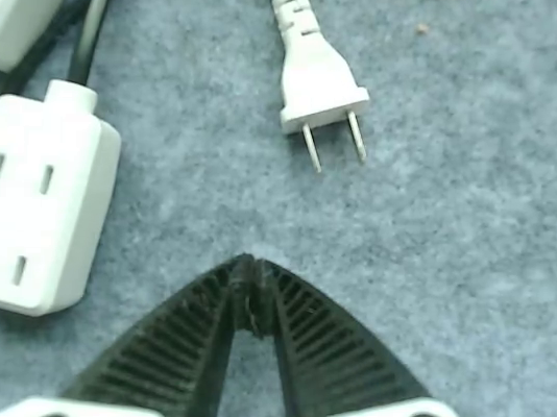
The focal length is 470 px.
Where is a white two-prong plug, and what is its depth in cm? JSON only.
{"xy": [318, 87], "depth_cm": 12.3}
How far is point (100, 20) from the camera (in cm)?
12.8
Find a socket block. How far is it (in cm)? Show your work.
Position in the image: (29, 205)
Edges: (0, 307), (66, 81)
Apparent span = sqrt((66 - 0)^2 + (307 - 81)^2) = 235 px
Actual span ≈ 5.7 cm
Distance from the camera = focal length * actual span / apparent span = 470 * 5.7 / 235 = 11.4 cm
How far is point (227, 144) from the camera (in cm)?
13.3
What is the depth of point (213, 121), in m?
0.133
